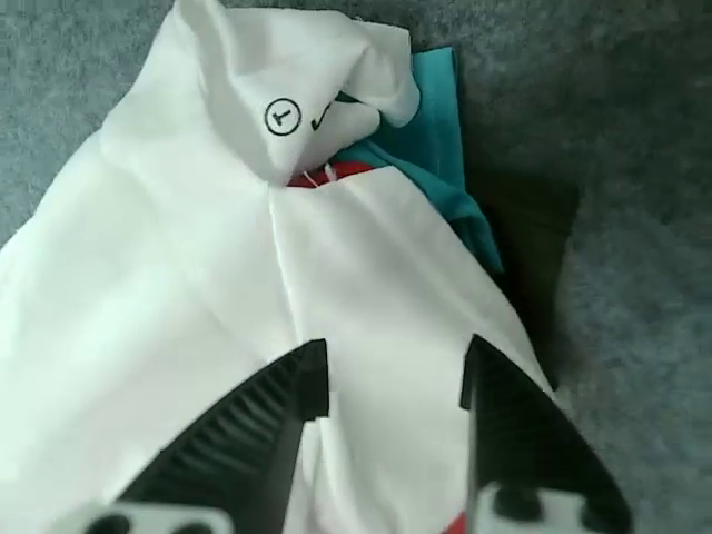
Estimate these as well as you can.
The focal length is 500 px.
If you measured from the camera, would pixel x=164, y=497 or pixel x=644, y=315 be closer? Reply in plain English. It looks like pixel x=164, y=497 is nearer.
If you measured from the camera, would pixel x=652, y=70 or pixel x=81, y=50 be closer? Reply in plain English. It looks like pixel x=652, y=70 is nearer.
Give the depth of pixel x=387, y=141 relative to the camera. Reply in plain English. Its depth is about 0.206m.
How far is pixel x=652, y=70 from pixel x=387, y=141? Reply in plain English. About 0.098m, straight-line.
Distance of pixel x=81, y=50 relative to pixel x=514, y=115? Reply in plain English. 0.228m or so.
Looking at this photo, what's the depth of pixel x=597, y=286? Reply in plain English. Close to 0.191m.
What's the distance from my viewpoint to pixel x=514, y=115? Reply in plain English. Depth: 0.196m.
how far is pixel x=164, y=497 from pixel x=597, y=286 in real life
Reply in plain English. Roughly 0.169m in a straight line.
